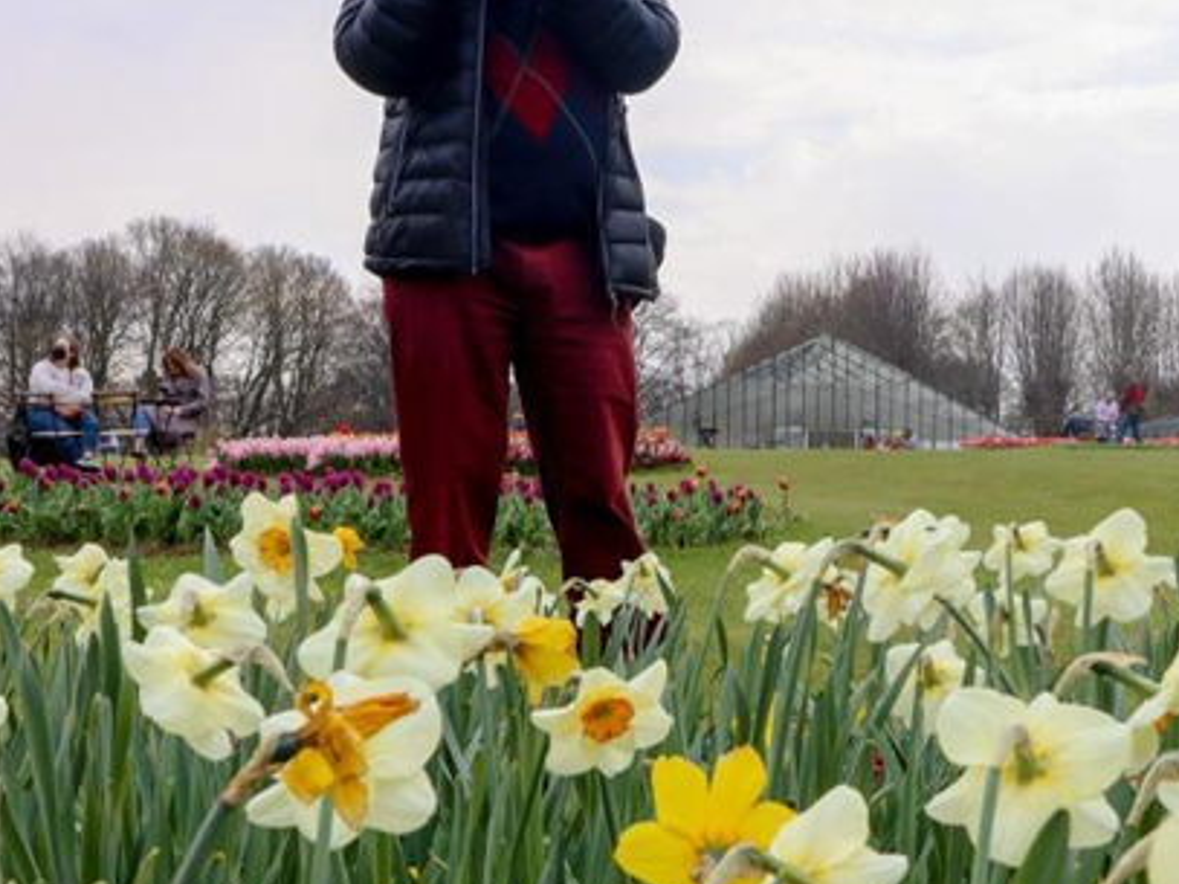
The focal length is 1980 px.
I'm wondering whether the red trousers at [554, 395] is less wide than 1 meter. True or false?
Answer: True.
